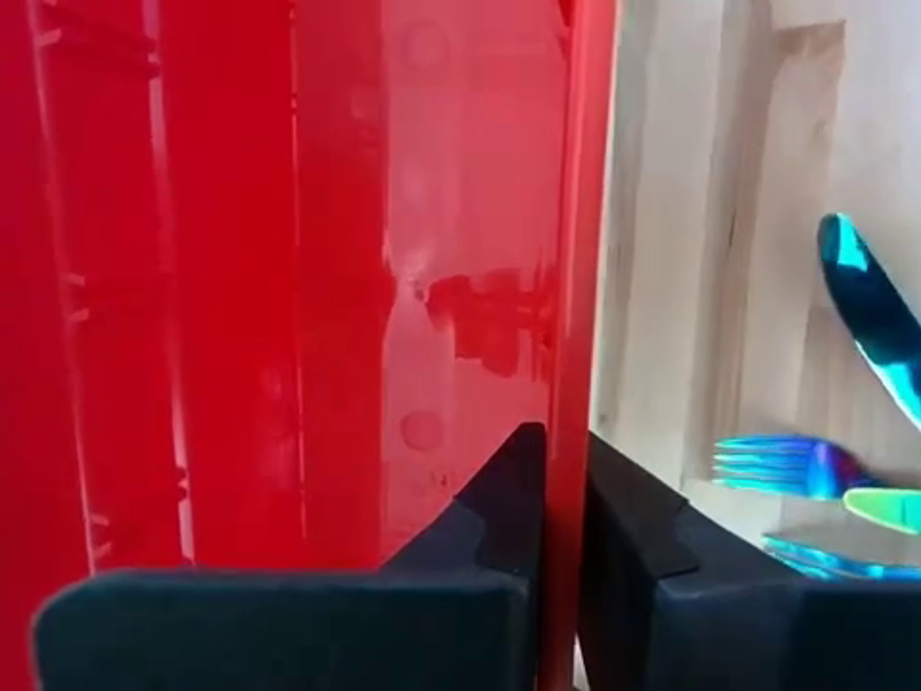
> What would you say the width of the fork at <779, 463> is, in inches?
Around 1.0 in.
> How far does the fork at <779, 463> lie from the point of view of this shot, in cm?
Around 25.3 cm.
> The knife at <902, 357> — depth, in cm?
Around 21.7 cm.
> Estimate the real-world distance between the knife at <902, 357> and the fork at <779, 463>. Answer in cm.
Around 6.2 cm.
